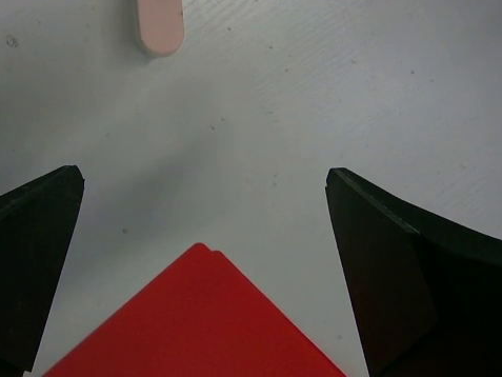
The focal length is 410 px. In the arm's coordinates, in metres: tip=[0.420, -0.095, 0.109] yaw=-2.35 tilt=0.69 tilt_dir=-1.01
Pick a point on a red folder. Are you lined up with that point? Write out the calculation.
Red folder: pixel (199, 321)
Spot straight below the gripper: (179, 119)
Offset right in the image ≈ 0.010 m
Offset up in the image ≈ -0.145 m
Image right, in the arm's axes = (cos(yaw), sin(yaw)) = (cos(-2.35), sin(-2.35)) = (-0.703, -0.711)
Image up, in the arm's axes = (-sin(yaw), cos(yaw)) = (0.711, -0.703)
Move = offset right × image right + offset up × image up = 0.010 × (-0.703, -0.711) + (-0.145) × (0.711, -0.703) = (-0.110, 0.095) m
Target = tip + move = (0.420, -0.095) + (-0.110, 0.095) = (0.310, 0.000) m
Distance to move = √((-0.110)² + 0.095²) = 0.145 m
Lined up (within 0.02 m)? 0.145 ≥ 0.02, so no
